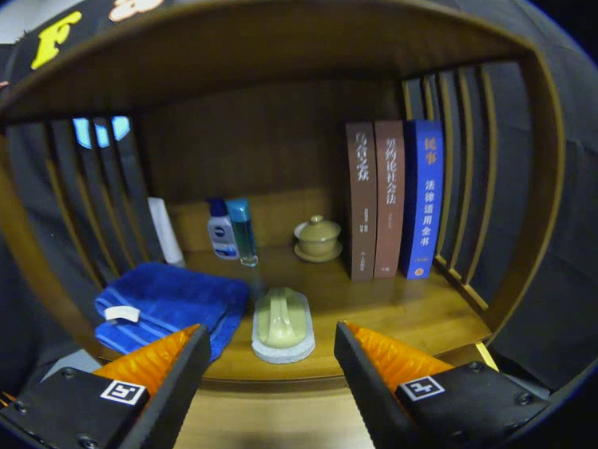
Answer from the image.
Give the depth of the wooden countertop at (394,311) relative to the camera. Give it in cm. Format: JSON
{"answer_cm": 32.4}
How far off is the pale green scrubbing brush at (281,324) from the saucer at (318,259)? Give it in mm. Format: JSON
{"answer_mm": 205}
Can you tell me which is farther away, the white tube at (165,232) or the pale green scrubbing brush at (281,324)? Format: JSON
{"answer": "white tube"}
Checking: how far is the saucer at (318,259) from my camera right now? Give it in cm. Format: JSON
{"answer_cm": 45.5}
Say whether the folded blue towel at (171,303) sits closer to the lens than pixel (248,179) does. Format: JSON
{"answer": true}
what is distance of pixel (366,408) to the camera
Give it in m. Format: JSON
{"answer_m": 0.076}
